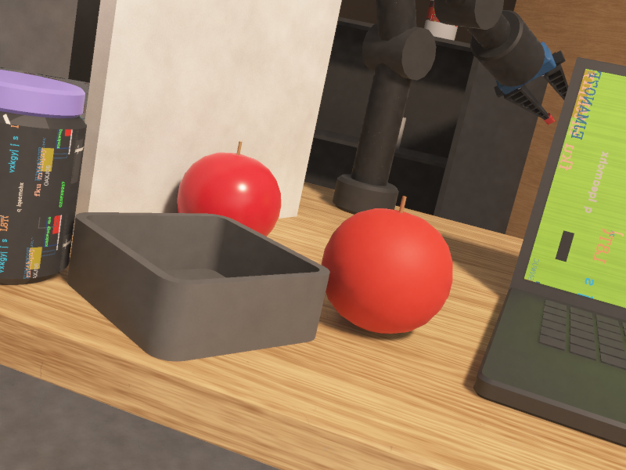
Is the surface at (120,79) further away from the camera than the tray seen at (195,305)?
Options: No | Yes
Yes
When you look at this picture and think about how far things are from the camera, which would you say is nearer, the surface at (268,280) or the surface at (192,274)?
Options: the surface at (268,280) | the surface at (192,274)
the surface at (268,280)
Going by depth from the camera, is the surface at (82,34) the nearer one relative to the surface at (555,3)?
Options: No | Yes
Yes
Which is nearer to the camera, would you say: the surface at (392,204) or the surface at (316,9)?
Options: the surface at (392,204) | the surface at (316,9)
the surface at (316,9)
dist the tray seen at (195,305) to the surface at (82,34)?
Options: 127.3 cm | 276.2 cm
276.2 cm
